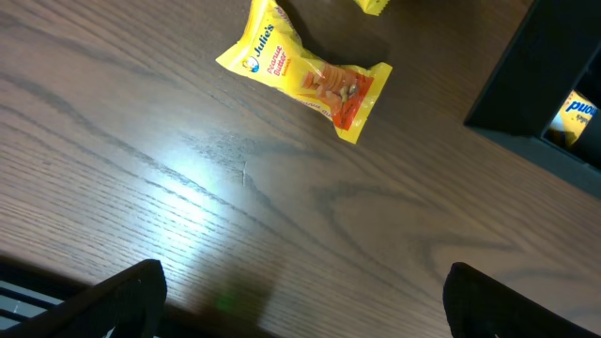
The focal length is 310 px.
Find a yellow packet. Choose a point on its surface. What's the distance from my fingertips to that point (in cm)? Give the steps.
Where the fingertips would meet: pixel (299, 277), depth ≈ 9.5 cm
Yellow packet: pixel (268, 56), depth ≈ 21.5 cm
Forward = object depth - fingertip depth = 21.5 - 9.5 = 12.0 cm
Right of the fingertips ≈ -2.3 cm
Down from the fingertips ≈ -11.3 cm
Distance = √(forward² + right² + down²) = √(12.0² + (-2.3)² + (-11.3)²) = 16.6 cm
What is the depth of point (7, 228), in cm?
25.6
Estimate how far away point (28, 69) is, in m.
0.231
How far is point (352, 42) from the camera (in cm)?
24.7
